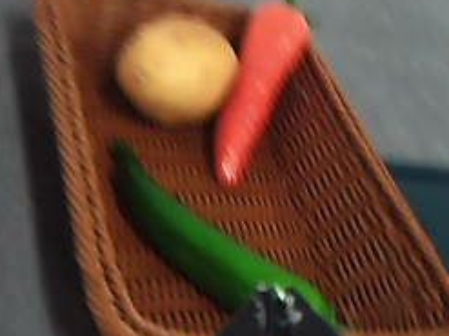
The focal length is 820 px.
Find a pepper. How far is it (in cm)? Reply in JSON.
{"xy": [200, 233], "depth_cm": 41.2}
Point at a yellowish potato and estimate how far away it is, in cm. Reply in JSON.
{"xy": [175, 68], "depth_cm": 47.2}
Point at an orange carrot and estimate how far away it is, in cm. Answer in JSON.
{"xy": [260, 82], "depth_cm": 51.6}
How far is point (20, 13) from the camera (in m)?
0.55
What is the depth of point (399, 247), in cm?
44.6
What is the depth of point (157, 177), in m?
0.48
